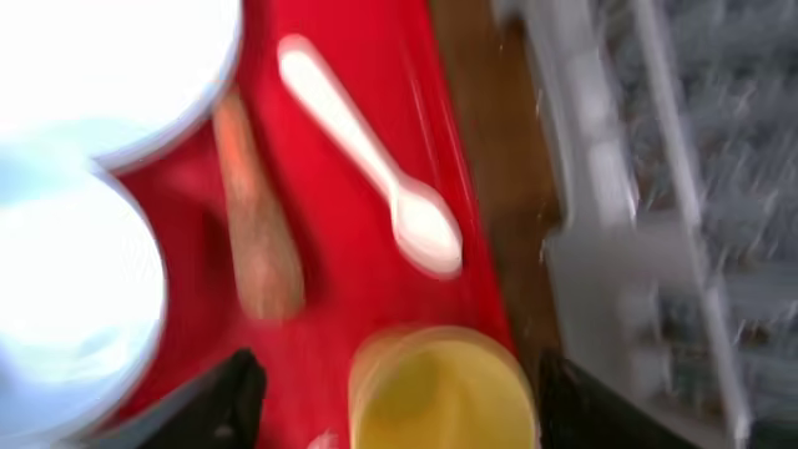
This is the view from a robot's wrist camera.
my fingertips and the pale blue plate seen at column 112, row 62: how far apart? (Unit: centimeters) 22.5 cm
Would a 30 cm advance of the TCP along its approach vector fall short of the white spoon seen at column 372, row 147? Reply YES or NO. NO
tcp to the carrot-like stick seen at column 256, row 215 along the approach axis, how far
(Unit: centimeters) 11.2 cm
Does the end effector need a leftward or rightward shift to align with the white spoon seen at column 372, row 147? left
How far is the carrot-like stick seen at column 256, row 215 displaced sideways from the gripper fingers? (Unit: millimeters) 71 mm left
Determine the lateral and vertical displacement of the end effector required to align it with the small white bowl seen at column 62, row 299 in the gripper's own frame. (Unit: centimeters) 16.5 cm left; 4.7 cm down
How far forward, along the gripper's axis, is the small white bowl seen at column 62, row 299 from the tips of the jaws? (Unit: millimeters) 89 mm
